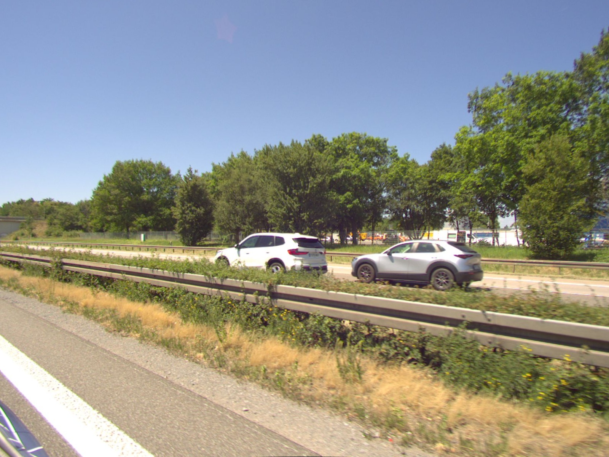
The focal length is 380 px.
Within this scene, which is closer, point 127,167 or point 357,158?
point 357,158

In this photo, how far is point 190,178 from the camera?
45.4 metres

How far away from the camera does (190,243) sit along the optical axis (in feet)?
150

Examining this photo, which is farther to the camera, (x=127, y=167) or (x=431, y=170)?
(x=127, y=167)

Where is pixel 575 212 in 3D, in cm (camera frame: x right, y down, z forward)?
(1516, -88, 2118)

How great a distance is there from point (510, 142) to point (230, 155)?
140ft

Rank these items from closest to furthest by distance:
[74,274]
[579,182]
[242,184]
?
[74,274] < [579,182] < [242,184]

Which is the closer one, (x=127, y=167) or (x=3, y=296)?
(x=3, y=296)

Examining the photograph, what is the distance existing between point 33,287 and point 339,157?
37.1m

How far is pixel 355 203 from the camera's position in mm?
40516

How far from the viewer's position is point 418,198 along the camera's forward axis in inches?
2040

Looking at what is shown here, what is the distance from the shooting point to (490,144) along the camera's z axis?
32056 mm

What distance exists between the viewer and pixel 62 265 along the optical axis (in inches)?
420

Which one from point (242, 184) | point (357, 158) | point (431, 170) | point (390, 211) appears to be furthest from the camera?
point (390, 211)

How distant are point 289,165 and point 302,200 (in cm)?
337

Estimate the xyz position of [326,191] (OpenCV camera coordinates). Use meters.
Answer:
(2.09, -3.42, 35.96)

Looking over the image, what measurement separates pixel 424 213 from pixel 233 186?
25.1 metres

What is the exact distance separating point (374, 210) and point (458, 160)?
46.5 feet

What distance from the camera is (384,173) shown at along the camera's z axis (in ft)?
158

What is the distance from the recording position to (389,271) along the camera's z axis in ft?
30.1

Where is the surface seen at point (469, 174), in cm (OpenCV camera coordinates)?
(1519, -477, 3478)

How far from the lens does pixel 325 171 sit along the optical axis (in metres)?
34.4

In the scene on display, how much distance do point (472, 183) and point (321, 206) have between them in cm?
1348
